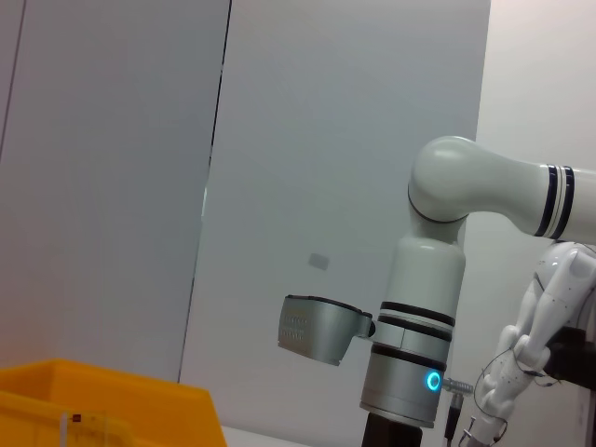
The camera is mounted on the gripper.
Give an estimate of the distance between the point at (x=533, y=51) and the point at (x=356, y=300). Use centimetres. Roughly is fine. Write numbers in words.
two hundred thirteen centimetres
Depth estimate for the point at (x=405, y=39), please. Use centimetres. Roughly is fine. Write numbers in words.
eighty-four centimetres
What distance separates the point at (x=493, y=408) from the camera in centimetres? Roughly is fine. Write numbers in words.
one hundred eighty-nine centimetres
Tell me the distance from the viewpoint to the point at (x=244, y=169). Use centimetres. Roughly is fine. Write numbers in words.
eighty-nine centimetres
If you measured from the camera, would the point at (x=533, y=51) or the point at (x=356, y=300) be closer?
the point at (x=356, y=300)
